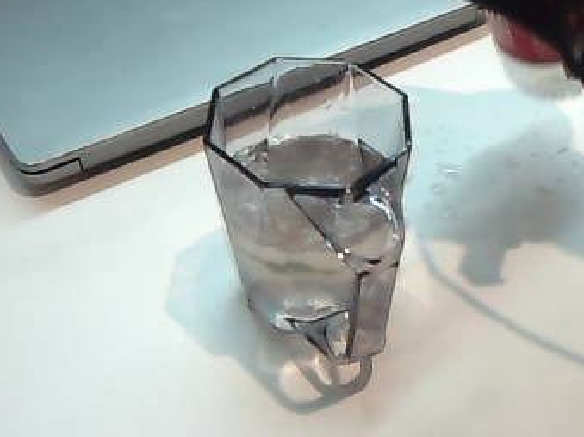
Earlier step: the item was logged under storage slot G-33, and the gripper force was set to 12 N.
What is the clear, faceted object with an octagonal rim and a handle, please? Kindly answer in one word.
Mug
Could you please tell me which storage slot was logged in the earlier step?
G-33
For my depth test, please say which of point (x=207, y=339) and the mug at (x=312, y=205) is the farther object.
point (x=207, y=339)
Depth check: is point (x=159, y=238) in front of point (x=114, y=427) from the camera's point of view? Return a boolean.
false
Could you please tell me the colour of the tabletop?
White
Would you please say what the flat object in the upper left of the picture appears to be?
A closed laptop
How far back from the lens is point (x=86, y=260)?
38.3 centimeters
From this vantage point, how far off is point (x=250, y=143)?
33.2 centimeters
